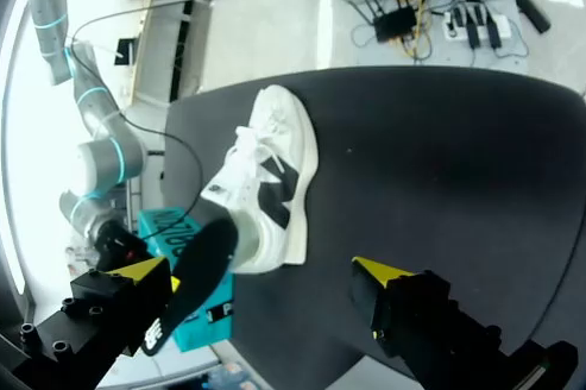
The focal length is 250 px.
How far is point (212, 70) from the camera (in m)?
2.396
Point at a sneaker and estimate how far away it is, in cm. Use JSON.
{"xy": [268, 175], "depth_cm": 34.7}
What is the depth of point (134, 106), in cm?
284.0
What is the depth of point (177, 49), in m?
3.069
